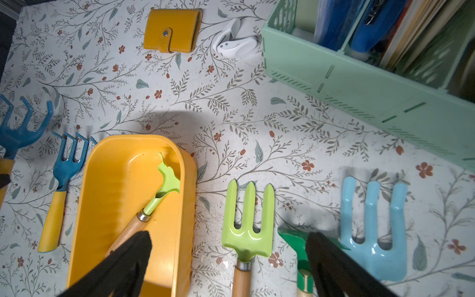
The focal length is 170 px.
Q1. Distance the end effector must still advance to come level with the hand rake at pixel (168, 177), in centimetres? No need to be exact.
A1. 16 cm

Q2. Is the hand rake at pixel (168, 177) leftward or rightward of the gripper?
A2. left

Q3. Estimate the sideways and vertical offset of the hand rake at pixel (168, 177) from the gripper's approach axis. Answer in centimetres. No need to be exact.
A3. 11 cm to the left / 8 cm down

